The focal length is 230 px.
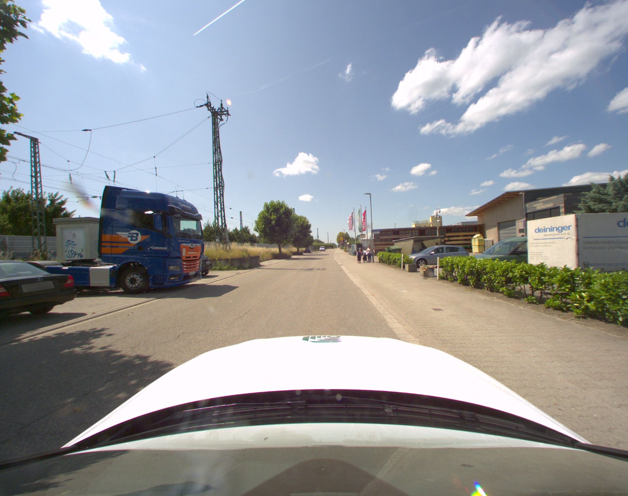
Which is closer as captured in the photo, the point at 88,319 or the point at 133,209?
the point at 88,319

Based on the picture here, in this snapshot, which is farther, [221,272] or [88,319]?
[221,272]

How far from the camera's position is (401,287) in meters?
8.50

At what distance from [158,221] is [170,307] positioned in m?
3.47

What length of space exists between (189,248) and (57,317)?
14.2 ft

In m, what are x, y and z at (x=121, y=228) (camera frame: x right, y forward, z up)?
(-7.03, 8.40, 0.64)

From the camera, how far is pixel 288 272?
1560 centimetres

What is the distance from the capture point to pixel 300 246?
5720 cm

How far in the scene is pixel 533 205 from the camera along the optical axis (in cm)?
3393

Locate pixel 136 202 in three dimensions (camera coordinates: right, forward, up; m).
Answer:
(-6.57, 8.48, 1.56)

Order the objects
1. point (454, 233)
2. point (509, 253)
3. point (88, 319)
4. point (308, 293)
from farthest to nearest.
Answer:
point (454, 233) > point (509, 253) > point (308, 293) > point (88, 319)

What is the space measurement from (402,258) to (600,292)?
1057 cm

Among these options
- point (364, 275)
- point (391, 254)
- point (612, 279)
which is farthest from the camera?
point (391, 254)

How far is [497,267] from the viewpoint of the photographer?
6.66 meters

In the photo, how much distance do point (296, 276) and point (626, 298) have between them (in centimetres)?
1094

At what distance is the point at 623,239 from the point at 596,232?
0.62 metres

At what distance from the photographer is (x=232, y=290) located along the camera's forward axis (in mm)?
9093

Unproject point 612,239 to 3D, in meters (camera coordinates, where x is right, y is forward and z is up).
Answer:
(7.11, 5.68, 0.17)

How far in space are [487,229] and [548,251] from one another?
49.6 m

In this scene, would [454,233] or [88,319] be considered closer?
[88,319]

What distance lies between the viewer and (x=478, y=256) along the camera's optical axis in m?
9.28

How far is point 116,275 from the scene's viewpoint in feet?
27.5

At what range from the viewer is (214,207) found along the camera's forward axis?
20519 mm
